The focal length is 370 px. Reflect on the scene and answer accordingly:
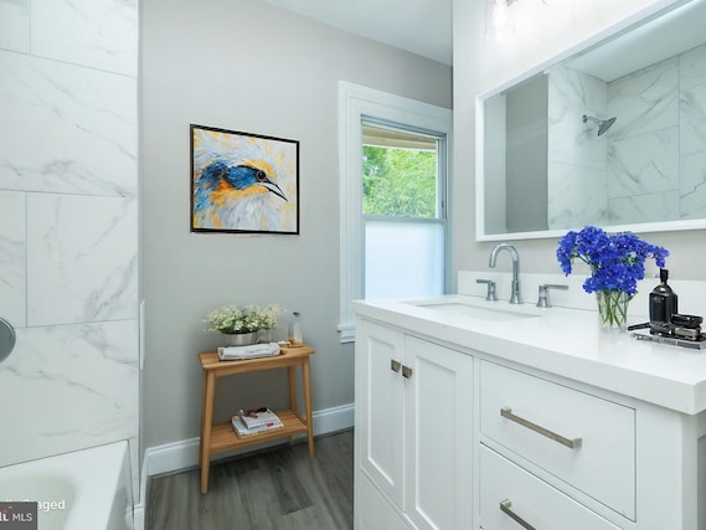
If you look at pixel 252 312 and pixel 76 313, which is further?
pixel 252 312

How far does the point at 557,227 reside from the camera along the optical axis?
138 centimetres

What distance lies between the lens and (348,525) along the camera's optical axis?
60.4 inches

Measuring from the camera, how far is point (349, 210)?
237 centimetres

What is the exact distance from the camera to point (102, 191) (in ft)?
4.19

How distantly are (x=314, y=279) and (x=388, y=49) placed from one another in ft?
5.49

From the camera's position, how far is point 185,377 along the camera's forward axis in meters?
1.94

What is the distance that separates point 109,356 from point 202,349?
2.28ft

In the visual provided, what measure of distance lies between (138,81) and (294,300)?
133 centimetres

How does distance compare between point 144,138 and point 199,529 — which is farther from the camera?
point 144,138

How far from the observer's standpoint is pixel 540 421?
0.74m

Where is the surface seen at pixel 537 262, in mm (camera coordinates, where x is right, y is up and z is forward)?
(729, 10, 1458)

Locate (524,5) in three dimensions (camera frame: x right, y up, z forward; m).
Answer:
(0.69, 1.04, 1.48)

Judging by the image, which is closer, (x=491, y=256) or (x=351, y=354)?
(x=491, y=256)

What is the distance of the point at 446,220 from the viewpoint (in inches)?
109

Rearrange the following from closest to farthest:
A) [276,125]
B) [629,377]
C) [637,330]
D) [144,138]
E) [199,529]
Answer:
[629,377] → [637,330] → [199,529] → [144,138] → [276,125]

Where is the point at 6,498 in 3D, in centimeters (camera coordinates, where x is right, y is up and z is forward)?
(-104, -70, 109)

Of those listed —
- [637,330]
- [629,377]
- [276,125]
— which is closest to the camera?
[629,377]

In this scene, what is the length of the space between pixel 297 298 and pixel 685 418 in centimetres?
189

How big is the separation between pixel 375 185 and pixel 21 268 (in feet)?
6.27

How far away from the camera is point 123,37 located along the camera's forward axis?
4.28 ft

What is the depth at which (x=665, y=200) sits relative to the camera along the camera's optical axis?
42.5 inches

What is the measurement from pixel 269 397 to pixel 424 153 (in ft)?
6.56
